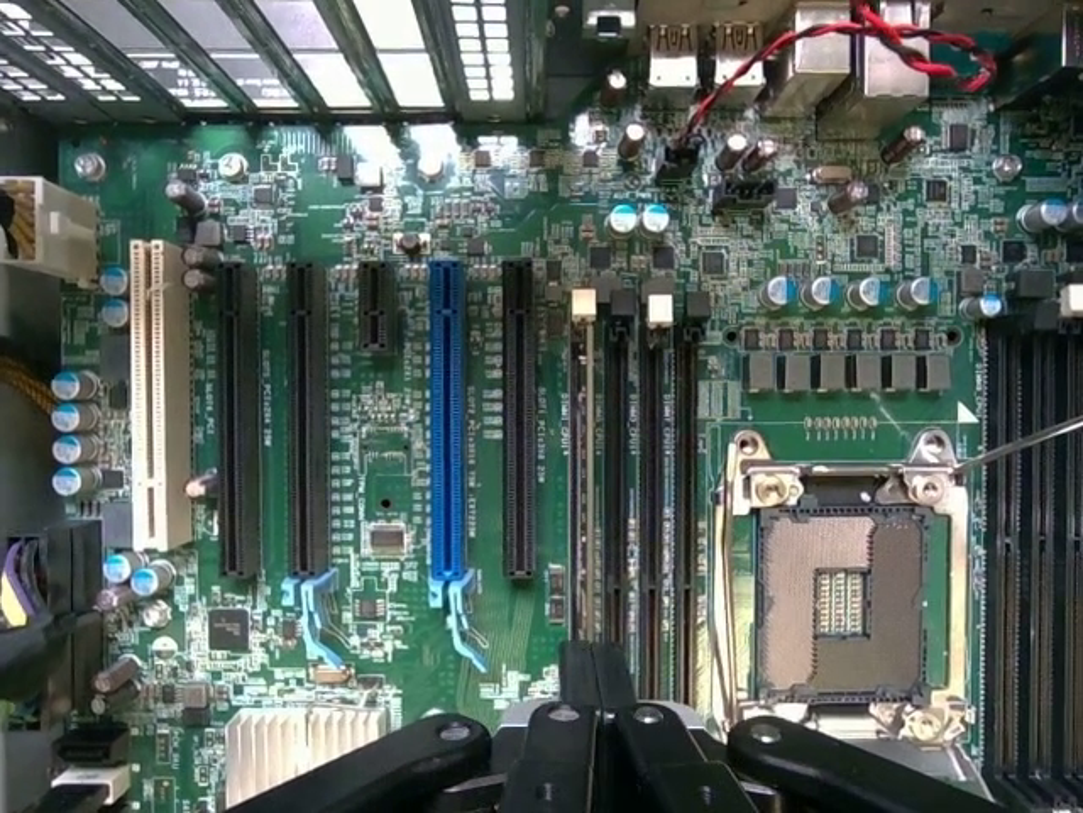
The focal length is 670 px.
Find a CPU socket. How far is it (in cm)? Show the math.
Position in the image: (848, 585)
Edge pixels: (840, 700), (843, 508)
Size in the image = √((843 − 840)² + (700 − 508)²) = 192 px
Physical size ≈ 5.8 cm
Distance from the camera = focal length × physical size ÷ size in the image = 670 × 5.8 ÷ 192 = 20.2 cm
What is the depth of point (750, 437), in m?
0.199
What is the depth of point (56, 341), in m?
0.199
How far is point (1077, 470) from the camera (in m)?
0.198
